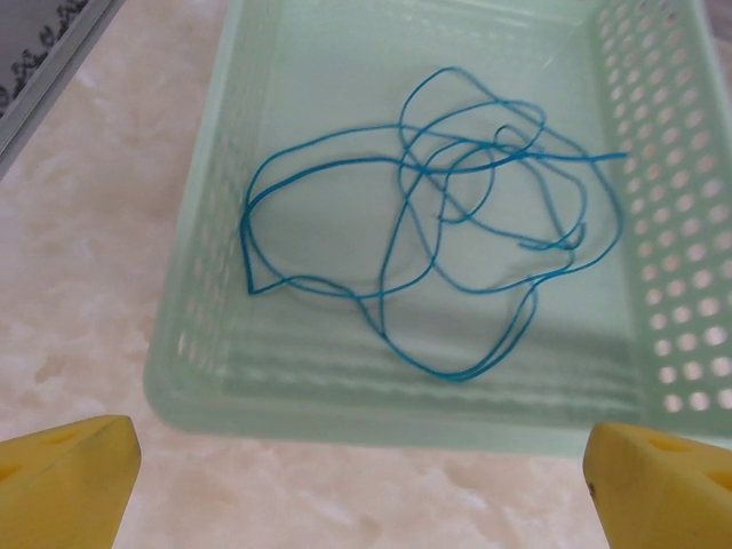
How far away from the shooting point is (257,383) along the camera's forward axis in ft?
0.738

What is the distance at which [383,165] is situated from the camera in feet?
0.921

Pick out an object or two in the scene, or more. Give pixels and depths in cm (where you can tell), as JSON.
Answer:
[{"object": "pale mint-green perforated plastic basket", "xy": [196, 344], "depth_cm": 18.0}, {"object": "thin blue cable", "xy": [403, 170]}]

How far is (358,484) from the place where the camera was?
8.60 inches

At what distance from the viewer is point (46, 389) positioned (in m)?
0.213

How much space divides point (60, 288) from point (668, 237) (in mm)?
330

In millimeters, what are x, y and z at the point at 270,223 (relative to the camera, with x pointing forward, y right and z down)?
(256, -50, -31)

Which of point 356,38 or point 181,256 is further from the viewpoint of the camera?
point 356,38

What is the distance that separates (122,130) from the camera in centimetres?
26.7

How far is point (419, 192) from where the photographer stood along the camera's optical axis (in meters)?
0.278

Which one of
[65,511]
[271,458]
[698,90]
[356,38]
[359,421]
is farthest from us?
[356,38]

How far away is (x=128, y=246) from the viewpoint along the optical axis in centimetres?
24.3

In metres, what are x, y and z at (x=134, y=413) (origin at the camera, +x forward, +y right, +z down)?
(0.214, -0.108, 0.065)

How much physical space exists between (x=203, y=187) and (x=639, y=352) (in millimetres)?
251

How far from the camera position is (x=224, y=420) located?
0.472 feet

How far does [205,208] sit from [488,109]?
21.7 cm

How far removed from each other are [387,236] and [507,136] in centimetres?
11.6
